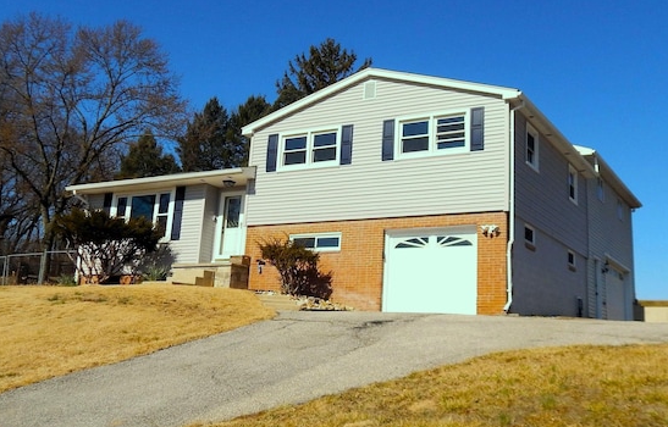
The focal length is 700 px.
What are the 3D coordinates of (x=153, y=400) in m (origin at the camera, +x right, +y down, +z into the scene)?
(-2.32, 2.40, 9.07)

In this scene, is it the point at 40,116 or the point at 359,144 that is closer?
the point at 359,144

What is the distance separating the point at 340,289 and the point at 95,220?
789 cm

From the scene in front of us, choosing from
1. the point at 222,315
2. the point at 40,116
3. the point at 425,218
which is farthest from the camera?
the point at 40,116

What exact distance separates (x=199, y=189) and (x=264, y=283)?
4.31 metres

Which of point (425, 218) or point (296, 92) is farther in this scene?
point (296, 92)

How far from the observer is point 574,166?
2156 centimetres

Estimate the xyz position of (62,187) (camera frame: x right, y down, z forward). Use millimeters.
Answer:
(-14801, -1438, 38574)

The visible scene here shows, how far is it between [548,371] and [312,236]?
440 inches

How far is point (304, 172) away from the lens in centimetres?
1943

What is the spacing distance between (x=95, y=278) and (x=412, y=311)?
1035cm

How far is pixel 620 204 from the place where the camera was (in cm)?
2762

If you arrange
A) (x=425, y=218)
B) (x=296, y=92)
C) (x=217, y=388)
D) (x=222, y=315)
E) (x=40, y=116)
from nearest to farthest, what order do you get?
(x=217, y=388), (x=222, y=315), (x=425, y=218), (x=40, y=116), (x=296, y=92)

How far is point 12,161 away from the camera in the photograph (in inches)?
1247

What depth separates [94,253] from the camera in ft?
70.0

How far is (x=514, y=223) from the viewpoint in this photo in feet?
53.3

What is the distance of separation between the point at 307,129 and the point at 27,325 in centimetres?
919

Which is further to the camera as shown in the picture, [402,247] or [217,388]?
[402,247]

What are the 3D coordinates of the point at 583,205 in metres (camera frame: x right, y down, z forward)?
(7.91, -0.25, 22.11)

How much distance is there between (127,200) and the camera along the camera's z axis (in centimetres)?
2353

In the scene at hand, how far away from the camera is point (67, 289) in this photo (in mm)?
17248

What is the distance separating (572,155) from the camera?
20.6 meters

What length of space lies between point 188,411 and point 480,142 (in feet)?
35.4
